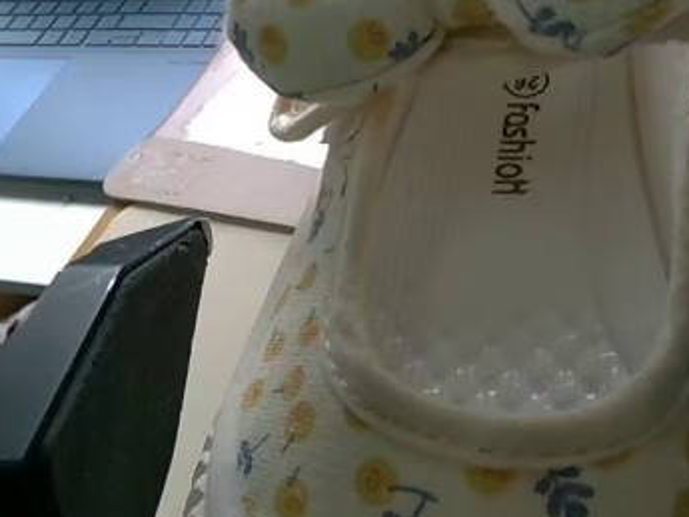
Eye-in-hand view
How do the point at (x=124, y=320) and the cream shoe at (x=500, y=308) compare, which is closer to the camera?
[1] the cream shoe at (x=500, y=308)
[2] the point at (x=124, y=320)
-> [2] the point at (x=124, y=320)
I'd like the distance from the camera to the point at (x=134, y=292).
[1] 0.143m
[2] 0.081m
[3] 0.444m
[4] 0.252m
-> [2] 0.081m
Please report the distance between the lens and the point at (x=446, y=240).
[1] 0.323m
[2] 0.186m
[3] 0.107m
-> [3] 0.107m
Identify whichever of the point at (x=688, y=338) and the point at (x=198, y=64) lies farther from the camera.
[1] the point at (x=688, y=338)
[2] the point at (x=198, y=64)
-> [2] the point at (x=198, y=64)
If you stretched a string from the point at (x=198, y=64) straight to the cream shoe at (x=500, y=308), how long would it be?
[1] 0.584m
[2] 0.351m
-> [2] 0.351m
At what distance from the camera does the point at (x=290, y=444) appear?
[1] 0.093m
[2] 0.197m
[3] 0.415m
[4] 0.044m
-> [1] 0.093m
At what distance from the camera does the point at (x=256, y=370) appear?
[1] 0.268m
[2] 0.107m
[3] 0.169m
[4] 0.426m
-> [2] 0.107m
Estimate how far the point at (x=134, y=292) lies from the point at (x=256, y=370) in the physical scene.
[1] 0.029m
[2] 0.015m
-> [1] 0.029m
